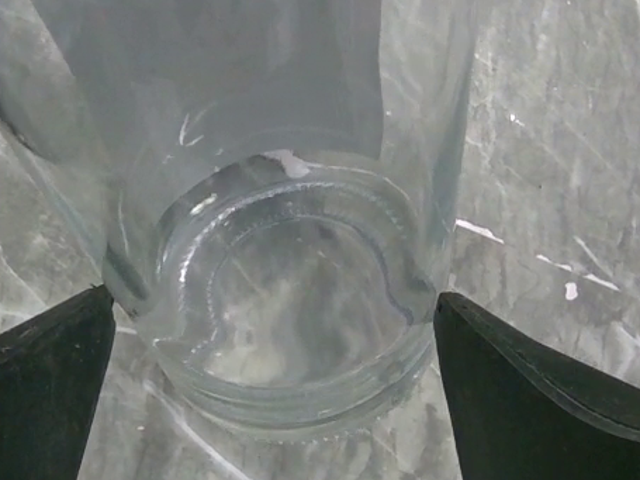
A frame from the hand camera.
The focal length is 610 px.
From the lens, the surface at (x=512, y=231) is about 25.3 centimeters away.
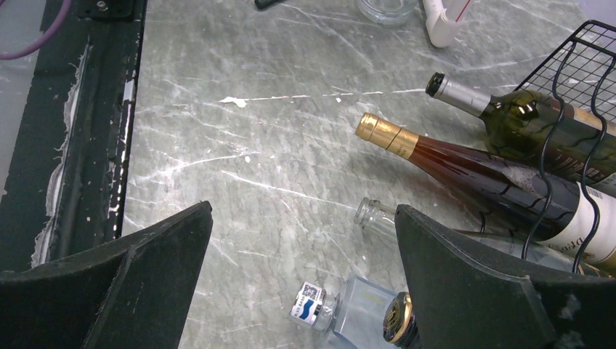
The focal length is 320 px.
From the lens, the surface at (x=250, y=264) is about 32.5 centimeters away.
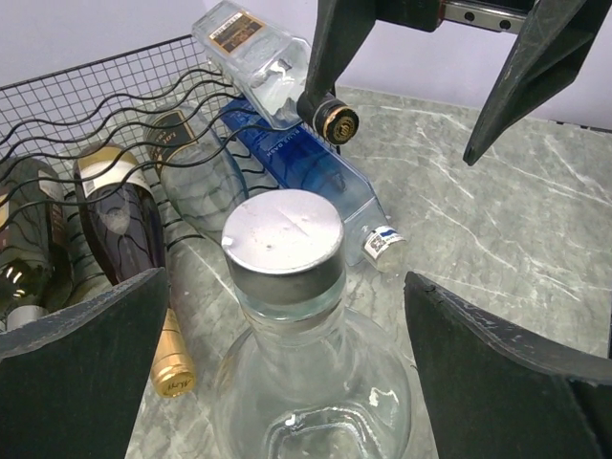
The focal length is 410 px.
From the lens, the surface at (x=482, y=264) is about 39.1 centimeters away.
